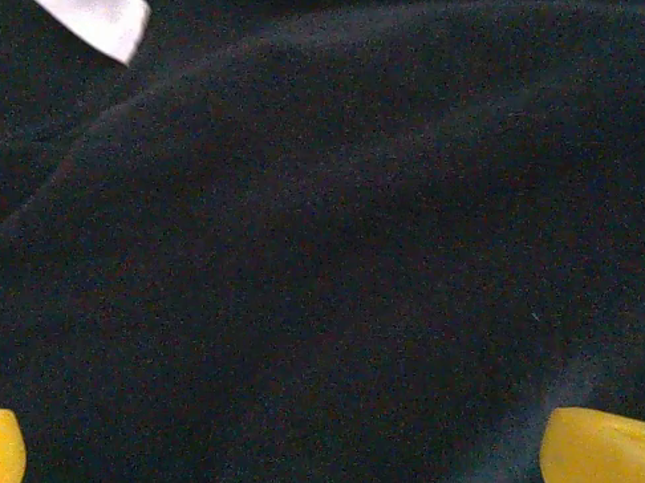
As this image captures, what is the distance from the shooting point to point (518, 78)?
15.4 cm

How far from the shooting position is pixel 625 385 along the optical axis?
15.3 centimetres

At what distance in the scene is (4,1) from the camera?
19.7cm

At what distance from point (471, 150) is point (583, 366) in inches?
2.68

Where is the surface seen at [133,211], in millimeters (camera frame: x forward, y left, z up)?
(170, 63, 10)

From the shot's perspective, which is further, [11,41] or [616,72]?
[11,41]

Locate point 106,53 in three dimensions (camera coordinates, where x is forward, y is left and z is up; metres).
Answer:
(0.211, 0.091, 0.079)

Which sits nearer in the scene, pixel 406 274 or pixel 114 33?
pixel 406 274

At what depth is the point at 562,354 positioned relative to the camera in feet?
0.495

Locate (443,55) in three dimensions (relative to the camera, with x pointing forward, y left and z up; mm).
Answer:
(157, -36, 55)

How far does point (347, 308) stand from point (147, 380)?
66 millimetres

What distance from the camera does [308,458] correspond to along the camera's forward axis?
149 mm

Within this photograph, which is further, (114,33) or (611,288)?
(114,33)

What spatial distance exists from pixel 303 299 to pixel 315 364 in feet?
0.065

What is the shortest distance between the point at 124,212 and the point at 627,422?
0.147 metres

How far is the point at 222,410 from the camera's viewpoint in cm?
15.7

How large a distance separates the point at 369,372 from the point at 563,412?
0.220ft

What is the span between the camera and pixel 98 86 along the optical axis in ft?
0.682

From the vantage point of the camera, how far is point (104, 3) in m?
0.213

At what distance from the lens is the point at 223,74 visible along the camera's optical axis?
0.161 metres

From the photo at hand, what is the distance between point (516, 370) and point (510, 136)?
66 millimetres
